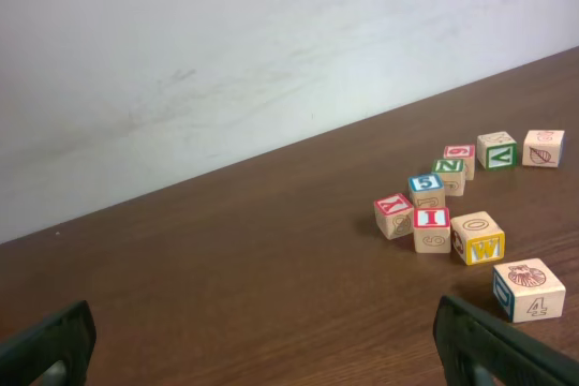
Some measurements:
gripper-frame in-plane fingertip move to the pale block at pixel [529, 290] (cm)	17.8 right; 8.9 down
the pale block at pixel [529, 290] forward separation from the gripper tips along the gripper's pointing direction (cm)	11.0
